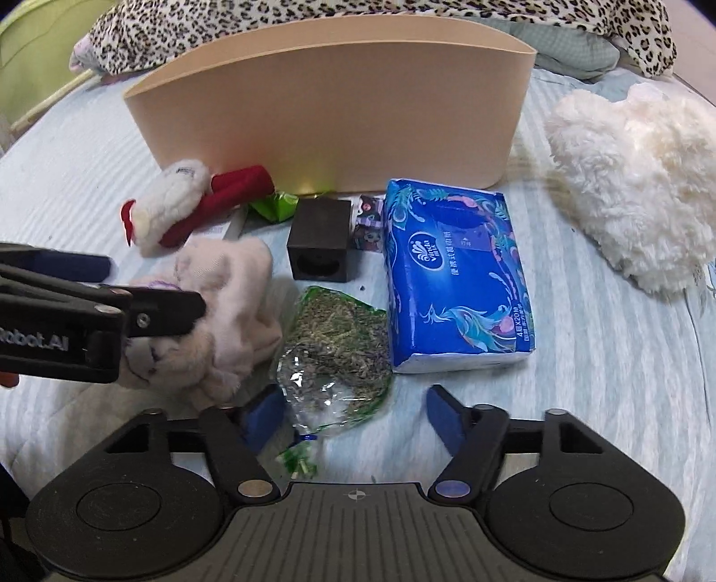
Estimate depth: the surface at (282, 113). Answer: It's about 17.2 centimeters away.
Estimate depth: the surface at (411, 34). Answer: It's about 25.5 centimeters away.
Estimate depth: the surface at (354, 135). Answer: It's about 18.7 centimeters away.
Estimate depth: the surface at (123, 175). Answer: It's about 28.2 centimeters away.
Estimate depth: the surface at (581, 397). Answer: It's about 14.7 centimeters away.
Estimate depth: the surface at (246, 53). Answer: It's about 27.0 centimeters away.
